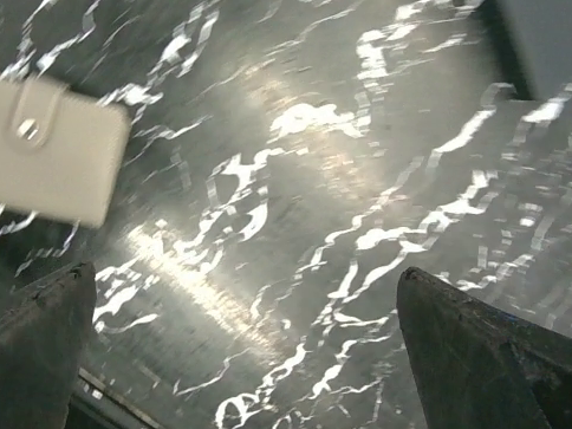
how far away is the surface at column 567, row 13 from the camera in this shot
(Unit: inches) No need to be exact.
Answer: 14 inches.
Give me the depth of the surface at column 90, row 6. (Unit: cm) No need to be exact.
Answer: 30 centimeters.
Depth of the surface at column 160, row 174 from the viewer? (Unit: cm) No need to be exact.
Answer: 34 centimeters.
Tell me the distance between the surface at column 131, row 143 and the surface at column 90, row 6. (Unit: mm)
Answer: 86 millimeters.
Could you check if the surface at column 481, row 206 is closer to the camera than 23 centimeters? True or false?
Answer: False.
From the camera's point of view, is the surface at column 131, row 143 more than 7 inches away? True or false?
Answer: True.
